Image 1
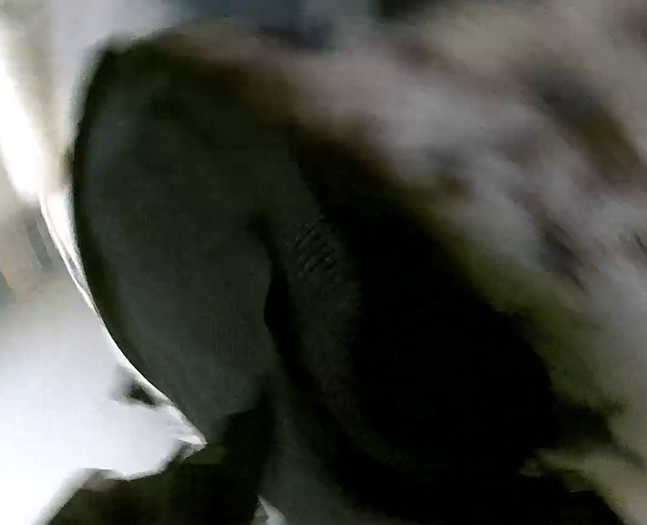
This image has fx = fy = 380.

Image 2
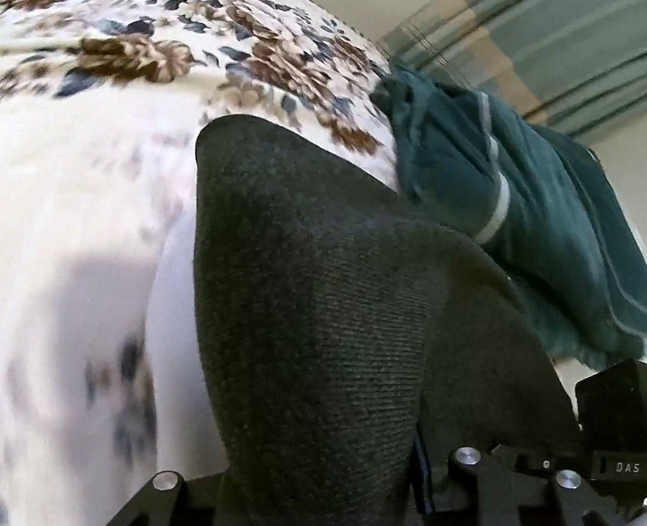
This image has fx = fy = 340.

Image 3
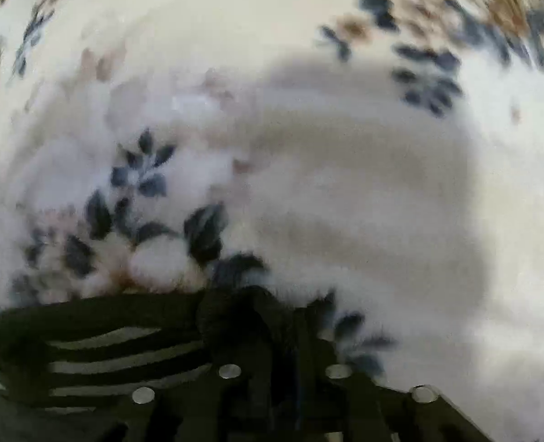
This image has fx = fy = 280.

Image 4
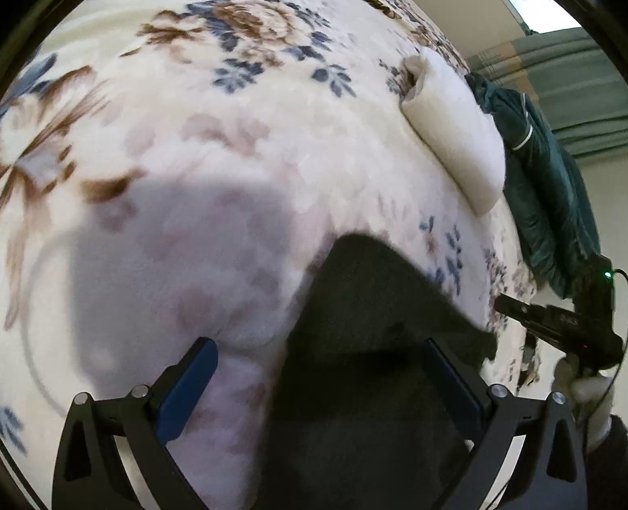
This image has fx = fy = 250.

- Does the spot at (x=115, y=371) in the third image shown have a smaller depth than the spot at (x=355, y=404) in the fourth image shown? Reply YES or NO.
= YES.
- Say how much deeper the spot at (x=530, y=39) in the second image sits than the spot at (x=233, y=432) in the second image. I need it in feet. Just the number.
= 2.4
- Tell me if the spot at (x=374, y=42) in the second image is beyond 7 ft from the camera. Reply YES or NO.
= NO.
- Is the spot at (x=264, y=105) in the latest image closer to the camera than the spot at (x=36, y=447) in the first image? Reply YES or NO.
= YES.
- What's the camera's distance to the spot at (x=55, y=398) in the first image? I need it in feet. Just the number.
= 5.2
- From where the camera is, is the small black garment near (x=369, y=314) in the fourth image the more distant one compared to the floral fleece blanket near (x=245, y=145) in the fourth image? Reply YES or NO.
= YES.
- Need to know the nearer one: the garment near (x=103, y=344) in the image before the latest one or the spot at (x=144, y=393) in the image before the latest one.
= spot at (x=144, y=393) in the image before the latest one
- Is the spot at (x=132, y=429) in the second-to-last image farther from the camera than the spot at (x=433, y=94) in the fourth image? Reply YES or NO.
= NO.
